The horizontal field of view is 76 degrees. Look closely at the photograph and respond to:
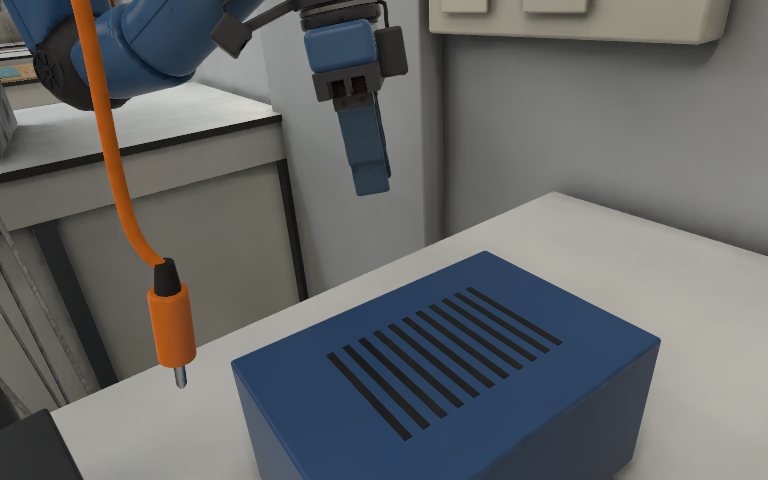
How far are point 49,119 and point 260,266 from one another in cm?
69.2

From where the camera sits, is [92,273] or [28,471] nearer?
[28,471]

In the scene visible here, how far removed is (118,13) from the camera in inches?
17.81

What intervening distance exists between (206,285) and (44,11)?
902 millimetres

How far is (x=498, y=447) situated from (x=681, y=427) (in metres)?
0.192

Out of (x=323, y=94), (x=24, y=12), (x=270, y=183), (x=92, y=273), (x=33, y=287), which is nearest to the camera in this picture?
(x=323, y=94)

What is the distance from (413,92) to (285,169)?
0.577 m

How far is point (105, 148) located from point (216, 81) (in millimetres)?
1674

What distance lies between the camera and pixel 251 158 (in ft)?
4.017

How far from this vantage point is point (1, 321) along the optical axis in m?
1.035

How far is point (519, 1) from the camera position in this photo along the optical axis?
1.967ft

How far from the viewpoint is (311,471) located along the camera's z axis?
201 mm

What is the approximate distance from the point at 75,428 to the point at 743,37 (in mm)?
667

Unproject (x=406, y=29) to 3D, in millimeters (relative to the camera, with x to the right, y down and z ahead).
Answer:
(35, -328, 772)

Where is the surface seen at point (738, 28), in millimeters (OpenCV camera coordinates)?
(342, -204, 477)

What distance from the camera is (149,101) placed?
1490 millimetres

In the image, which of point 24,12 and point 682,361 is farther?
point 24,12

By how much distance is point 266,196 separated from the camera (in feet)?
4.308

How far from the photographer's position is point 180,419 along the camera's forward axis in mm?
356

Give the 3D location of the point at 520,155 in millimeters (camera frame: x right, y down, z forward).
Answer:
(203, -126, 737)

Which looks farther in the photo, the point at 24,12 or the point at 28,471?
the point at 24,12

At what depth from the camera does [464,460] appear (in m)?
0.201

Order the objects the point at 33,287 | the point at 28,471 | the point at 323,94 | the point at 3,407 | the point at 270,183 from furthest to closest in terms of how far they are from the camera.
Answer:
the point at 270,183
the point at 3,407
the point at 33,287
the point at 323,94
the point at 28,471
